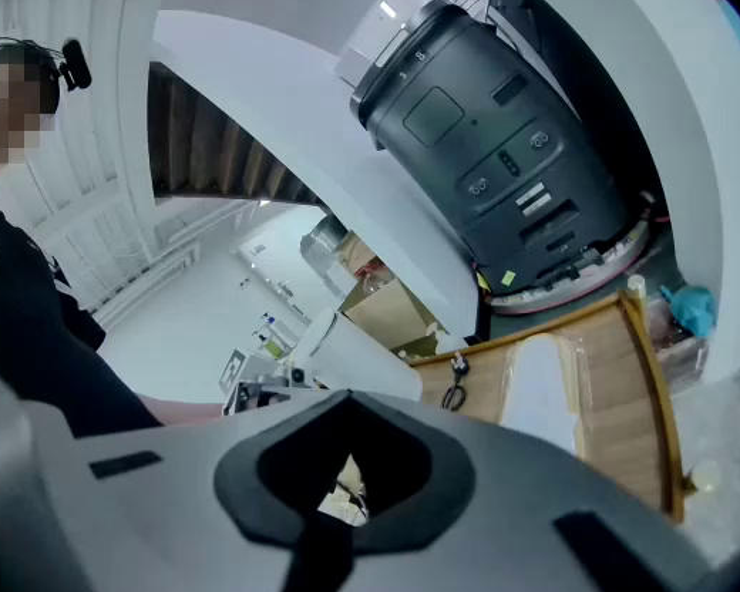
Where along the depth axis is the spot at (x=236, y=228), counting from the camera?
approx. 2750 millimetres
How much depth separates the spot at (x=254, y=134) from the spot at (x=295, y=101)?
approx. 133 millimetres
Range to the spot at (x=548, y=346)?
approx. 262 millimetres
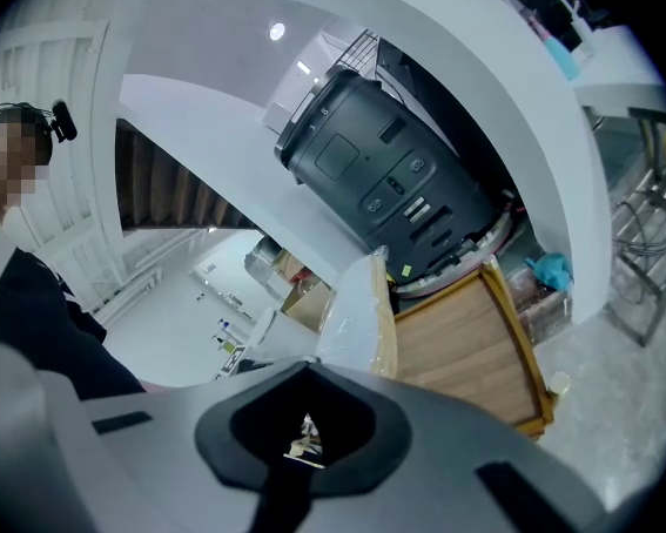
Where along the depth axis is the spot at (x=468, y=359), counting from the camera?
approx. 228 millimetres
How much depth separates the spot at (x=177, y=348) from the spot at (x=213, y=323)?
approx. 464 millimetres
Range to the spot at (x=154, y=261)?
approx. 1768 millimetres
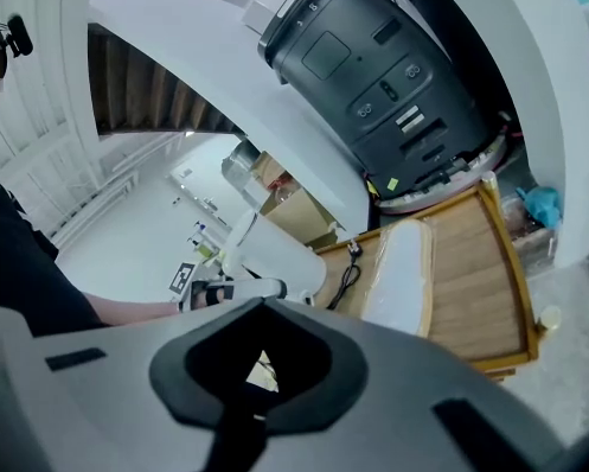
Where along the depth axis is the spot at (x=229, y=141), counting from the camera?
approx. 2973 millimetres
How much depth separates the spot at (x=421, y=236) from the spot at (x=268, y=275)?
approx. 126 millimetres
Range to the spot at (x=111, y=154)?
approx. 1439 millimetres
